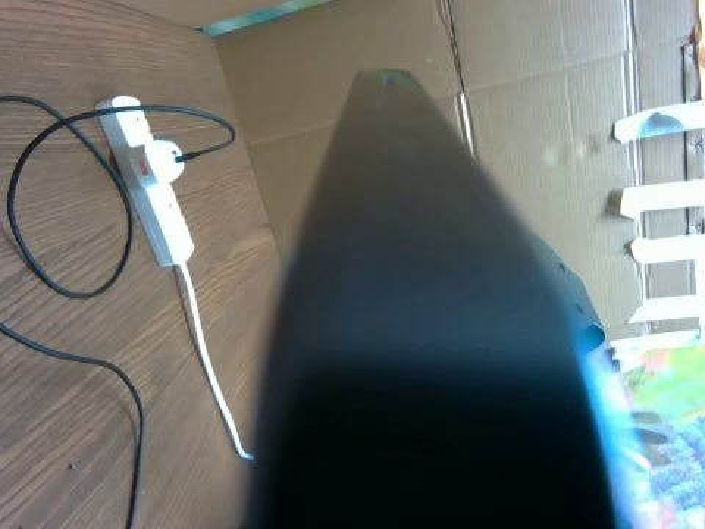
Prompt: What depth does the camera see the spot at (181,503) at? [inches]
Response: 21.5 in

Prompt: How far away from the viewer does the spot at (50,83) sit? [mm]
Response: 477 mm

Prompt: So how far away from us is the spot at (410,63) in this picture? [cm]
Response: 89.6 cm

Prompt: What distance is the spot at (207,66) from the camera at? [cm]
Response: 87.6 cm

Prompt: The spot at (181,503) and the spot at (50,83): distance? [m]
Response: 0.476 m

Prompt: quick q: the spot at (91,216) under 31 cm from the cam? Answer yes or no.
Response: No

